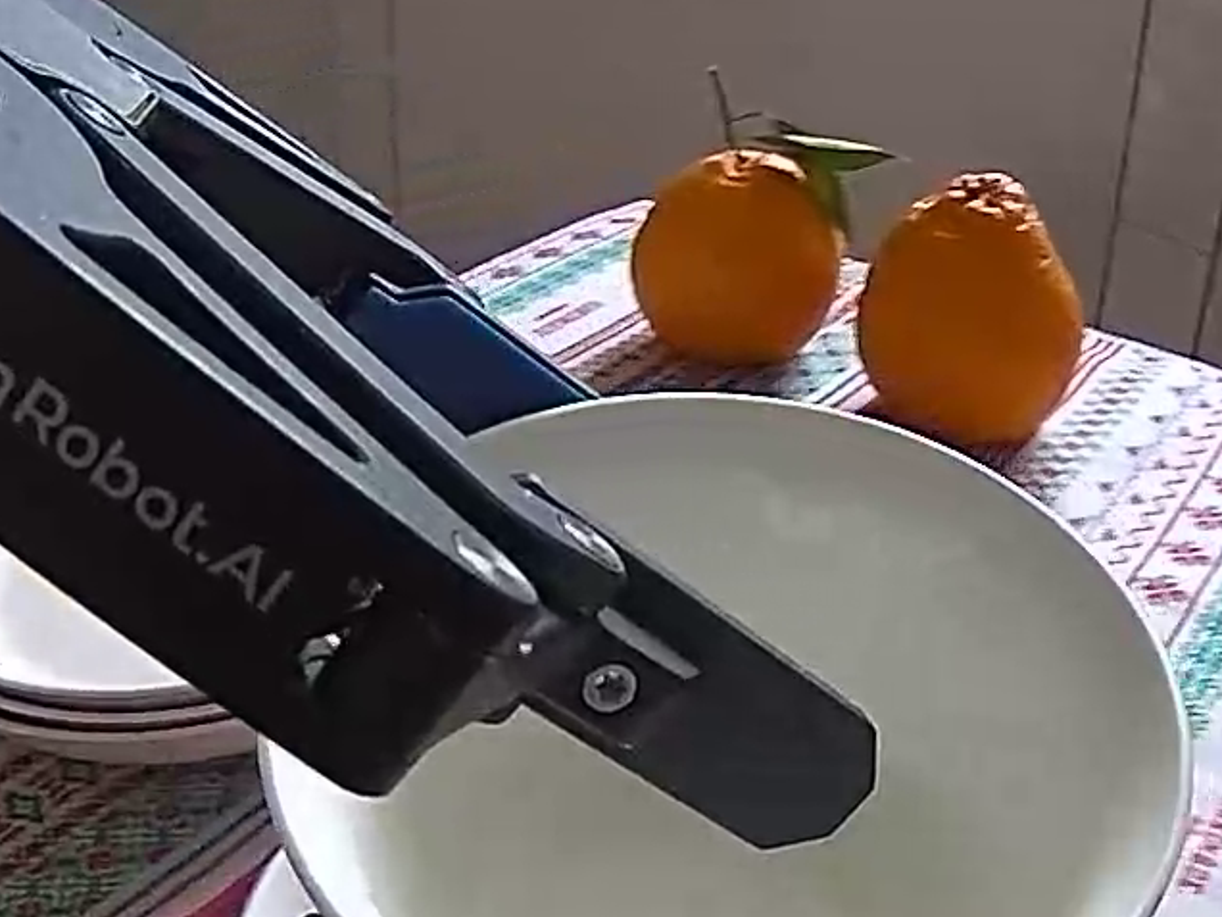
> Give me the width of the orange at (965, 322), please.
Approximately 78 mm.
